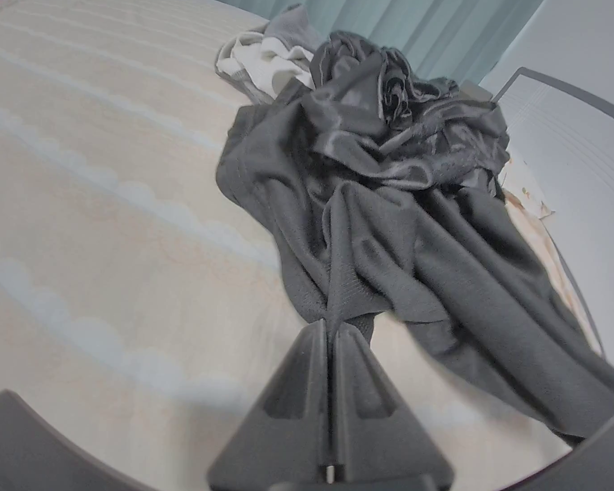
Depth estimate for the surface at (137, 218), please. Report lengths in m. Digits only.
0.116

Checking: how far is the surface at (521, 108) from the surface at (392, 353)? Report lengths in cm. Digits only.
111.0

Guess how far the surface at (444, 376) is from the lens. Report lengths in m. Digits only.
0.134

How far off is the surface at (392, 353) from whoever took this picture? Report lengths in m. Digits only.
0.133

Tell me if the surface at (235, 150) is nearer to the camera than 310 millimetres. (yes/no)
Yes

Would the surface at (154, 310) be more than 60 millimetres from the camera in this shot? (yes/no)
Yes

